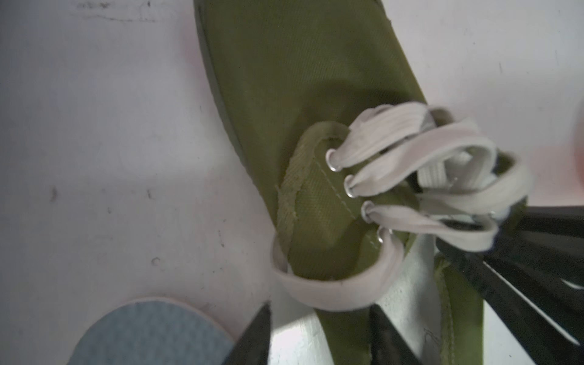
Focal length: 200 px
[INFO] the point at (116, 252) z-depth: 0.095 m
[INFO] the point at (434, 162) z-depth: 0.077 m
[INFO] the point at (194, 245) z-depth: 0.105 m
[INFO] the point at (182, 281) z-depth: 0.103 m
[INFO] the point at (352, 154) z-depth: 0.079 m
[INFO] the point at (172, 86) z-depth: 0.106 m
